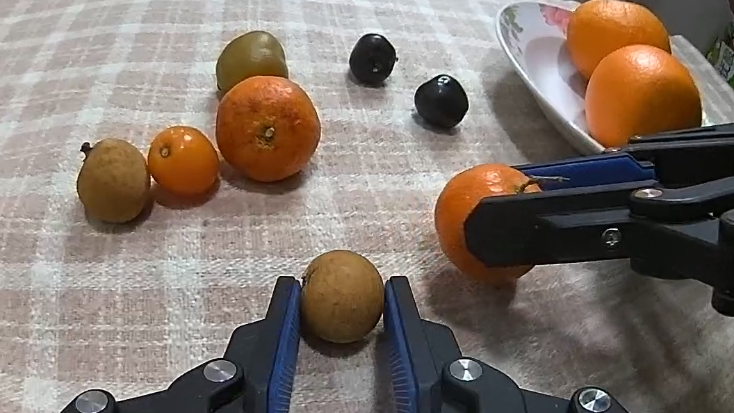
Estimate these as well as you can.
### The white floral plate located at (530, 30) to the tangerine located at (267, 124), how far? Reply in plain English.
The Euclidean distance from the white floral plate located at (530, 30) to the tangerine located at (267, 124) measures 7.8 in.

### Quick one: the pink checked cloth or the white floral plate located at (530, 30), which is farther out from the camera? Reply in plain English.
Comparing the pink checked cloth and the white floral plate located at (530, 30), the more distant object is the white floral plate.

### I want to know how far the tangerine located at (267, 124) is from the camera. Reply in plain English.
The camera sees the tangerine located at (267, 124) at a depth of 5.6 in.

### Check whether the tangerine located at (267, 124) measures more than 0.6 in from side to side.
yep

